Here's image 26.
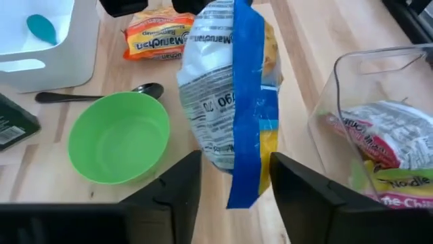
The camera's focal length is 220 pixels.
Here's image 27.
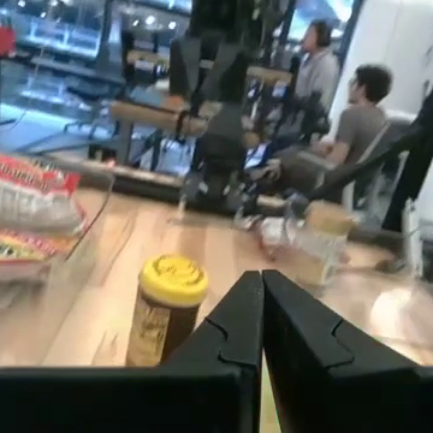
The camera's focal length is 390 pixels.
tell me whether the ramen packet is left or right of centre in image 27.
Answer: left
